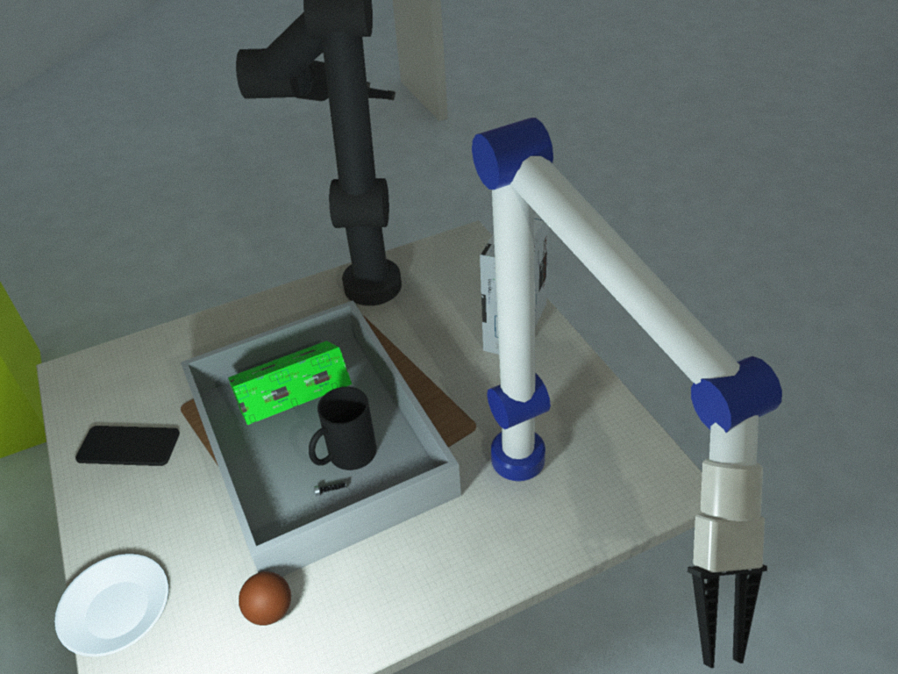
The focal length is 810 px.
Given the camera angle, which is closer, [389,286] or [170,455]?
[170,455]

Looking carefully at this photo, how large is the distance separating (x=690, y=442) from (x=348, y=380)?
1.119 meters

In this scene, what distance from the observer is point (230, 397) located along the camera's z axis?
4.378ft

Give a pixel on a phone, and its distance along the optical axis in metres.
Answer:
(128, 446), 1.266 metres

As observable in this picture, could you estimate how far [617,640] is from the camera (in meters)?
1.689

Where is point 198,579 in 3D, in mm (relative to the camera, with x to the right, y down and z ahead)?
(-342, 331, 1099)

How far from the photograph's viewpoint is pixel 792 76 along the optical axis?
342.6 centimetres

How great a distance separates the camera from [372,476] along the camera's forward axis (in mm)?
1203

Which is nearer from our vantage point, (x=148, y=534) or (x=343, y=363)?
(x=148, y=534)

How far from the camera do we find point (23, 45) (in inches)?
147.21

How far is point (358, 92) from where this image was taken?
127.1 cm

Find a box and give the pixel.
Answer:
(289, 381)

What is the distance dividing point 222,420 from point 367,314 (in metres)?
0.329

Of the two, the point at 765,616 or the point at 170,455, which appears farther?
the point at 765,616

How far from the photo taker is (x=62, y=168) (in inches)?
126.15

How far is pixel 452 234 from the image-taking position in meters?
1.635

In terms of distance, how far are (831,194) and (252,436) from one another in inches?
91.82

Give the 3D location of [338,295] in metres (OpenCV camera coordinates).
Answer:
(-0.209, -0.078, 1.517)

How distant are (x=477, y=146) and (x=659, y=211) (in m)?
2.050
